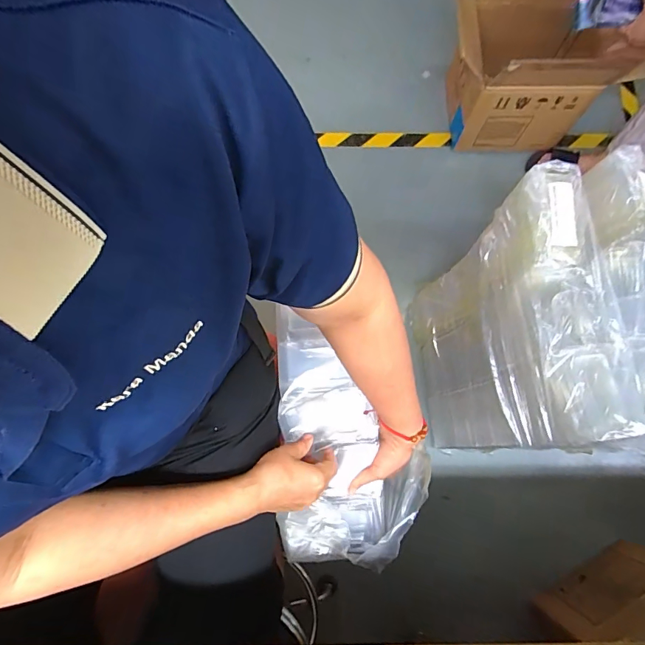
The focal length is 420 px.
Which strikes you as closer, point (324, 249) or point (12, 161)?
point (12, 161)

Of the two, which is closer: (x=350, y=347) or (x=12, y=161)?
(x=12, y=161)

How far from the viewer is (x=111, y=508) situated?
36.5cm

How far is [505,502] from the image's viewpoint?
1.02 meters

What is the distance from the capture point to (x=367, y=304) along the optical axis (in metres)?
0.37

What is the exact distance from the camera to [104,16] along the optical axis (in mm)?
135

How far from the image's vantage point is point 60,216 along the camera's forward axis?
0.14 m

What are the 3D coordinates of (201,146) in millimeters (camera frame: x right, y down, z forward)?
(-43, -61, 157)

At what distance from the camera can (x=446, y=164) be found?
127.3cm

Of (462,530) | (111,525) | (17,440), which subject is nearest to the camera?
(17,440)

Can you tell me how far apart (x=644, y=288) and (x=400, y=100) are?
43.64 inches

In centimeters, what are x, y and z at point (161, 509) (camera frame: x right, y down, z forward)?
(-15.2, 17.9, 38.2)

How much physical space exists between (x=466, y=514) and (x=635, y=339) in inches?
25.08

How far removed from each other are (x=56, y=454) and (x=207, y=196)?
176 millimetres

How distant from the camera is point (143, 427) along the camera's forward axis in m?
0.27

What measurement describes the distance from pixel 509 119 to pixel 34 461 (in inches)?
49.99

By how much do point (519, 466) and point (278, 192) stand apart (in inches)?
43.49

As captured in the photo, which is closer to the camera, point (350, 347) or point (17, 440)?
point (17, 440)

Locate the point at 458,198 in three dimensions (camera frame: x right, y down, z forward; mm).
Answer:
(390, -346, 1245)

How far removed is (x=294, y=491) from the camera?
45.4 cm

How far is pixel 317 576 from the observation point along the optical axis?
0.97 m

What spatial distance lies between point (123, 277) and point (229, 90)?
0.274 feet

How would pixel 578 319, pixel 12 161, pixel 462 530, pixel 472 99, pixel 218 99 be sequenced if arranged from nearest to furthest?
pixel 12 161 < pixel 218 99 < pixel 578 319 < pixel 462 530 < pixel 472 99
